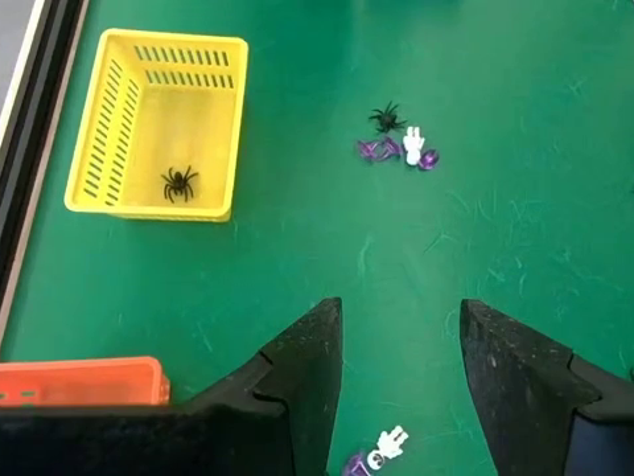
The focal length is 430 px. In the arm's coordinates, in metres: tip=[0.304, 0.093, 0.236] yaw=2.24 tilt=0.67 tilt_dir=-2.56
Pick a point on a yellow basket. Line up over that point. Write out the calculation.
Yellow basket: at (163, 113)
Spot straight below the gripper: (358, 361)
Offset right in the image ≈ -0.174 m
Offset up in the image ≈ 0.210 m
Image right, in the arm's axes = (cos(yaw), sin(yaw)) = (cos(2.24), sin(2.24)) = (-0.620, 0.784)
Image up, in the arm's axes = (-sin(yaw), cos(yaw)) = (-0.784, -0.620)
Move = offset right · image right + offset up · image up = -0.174 · (-0.620, 0.784) + 0.210 · (-0.784, -0.620) = (-0.057, -0.267) m
Goal = tip + move = (0.304, 0.093) + (-0.057, -0.267) = (0.247, -0.174) m
Distance to move = √((-0.057)² + (-0.267)²) = 0.273 m
Lined up before the move (within 0.02 m)? 0.273 ≥ 0.02, so no
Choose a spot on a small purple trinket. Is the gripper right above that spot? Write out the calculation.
Small purple trinket: at (429, 159)
Spot straight below the gripper: (358, 361)
Offset right in the image ≈ 0.064 m
Offset up in the image ≈ 0.178 m
Image right, in the arm's axes = (cos(yaw), sin(yaw)) = (cos(2.24), sin(2.24)) = (-0.620, 0.784)
Image up, in the arm's axes = (-sin(yaw), cos(yaw)) = (-0.784, -0.620)
Move = offset right · image right + offset up · image up = 0.064 · (-0.620, 0.784) + 0.178 · (-0.784, -0.620) = (-0.179, -0.060) m
Goal = tip + move = (0.304, 0.093) + (-0.179, -0.060) = (0.125, 0.033) m
Distance to move = √((-0.179)² + (-0.060)²) = 0.189 m
Lined up (within 0.02 m)? 0.189 ≥ 0.02, so no
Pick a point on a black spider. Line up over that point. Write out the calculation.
Black spider: at (177, 187)
Spot straight below the gripper: (358, 361)
Offset right in the image ≈ -0.154 m
Offset up in the image ≈ 0.141 m
Image right, in the arm's axes = (cos(yaw), sin(yaw)) = (cos(2.24), sin(2.24)) = (-0.620, 0.784)
Image up, in the arm's axes = (-sin(yaw), cos(yaw)) = (-0.784, -0.620)
Move = offset right · image right + offset up · image up = -0.154 · (-0.620, 0.784) + 0.141 · (-0.784, -0.620) = (-0.015, -0.208) m
Goal = tip + move = (0.304, 0.093) + (-0.015, -0.208) = (0.289, -0.115) m
Distance to move = √((-0.015)² + (-0.208)²) = 0.209 m
Lined up before the move (within 0.02 m)? 0.209 ≥ 0.02, so no
